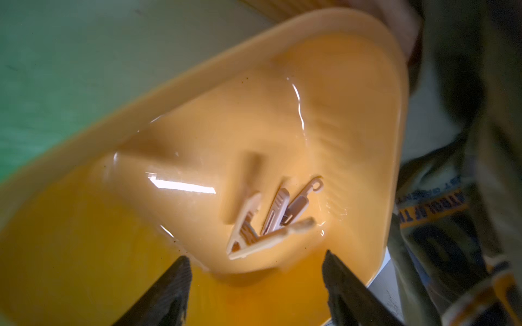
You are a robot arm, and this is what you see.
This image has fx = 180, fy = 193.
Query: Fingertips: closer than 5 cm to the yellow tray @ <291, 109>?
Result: No.
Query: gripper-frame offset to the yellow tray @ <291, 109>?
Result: Right: 2.4 cm; up: 5.9 cm; forward: 7.2 cm.
